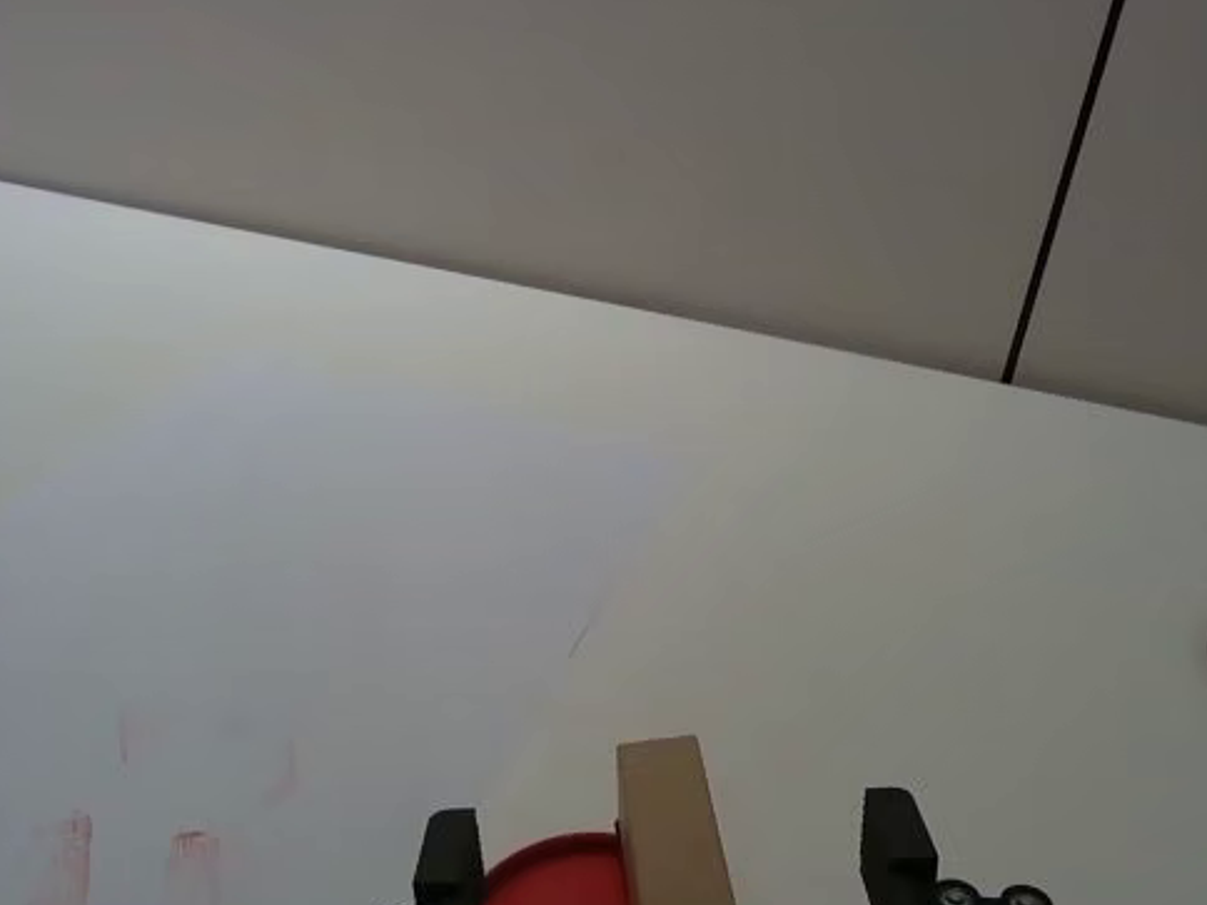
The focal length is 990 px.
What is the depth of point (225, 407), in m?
0.40
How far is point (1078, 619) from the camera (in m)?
0.33
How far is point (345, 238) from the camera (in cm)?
53.4
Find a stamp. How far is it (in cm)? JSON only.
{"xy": [674, 866], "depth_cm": 20.0}
